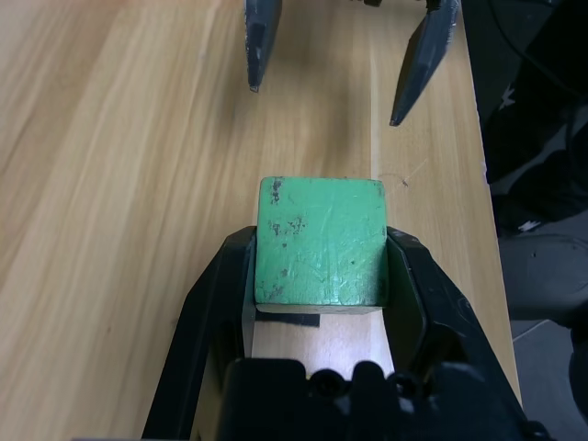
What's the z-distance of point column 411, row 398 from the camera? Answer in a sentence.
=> Point column 411, row 398 appears at a camera distance of 6.3 centimetres.
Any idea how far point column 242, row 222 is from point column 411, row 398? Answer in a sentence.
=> Taking depth into account, point column 242, row 222 and point column 411, row 398 are 18.5 centimetres apart.
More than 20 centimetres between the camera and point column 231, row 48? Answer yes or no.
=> yes
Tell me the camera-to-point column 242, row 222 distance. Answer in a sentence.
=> The camera sees point column 242, row 222 at a depth of 23.7 centimetres.
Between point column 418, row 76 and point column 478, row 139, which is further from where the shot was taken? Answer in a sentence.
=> Comparing how far point column 478, row 139 and point column 418, row 76 are from the camera, the farther is point column 478, row 139.
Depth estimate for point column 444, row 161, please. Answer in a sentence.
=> The distance between the lens and point column 444, row 161 is 27.2 centimetres.
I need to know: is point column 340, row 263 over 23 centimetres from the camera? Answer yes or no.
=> no
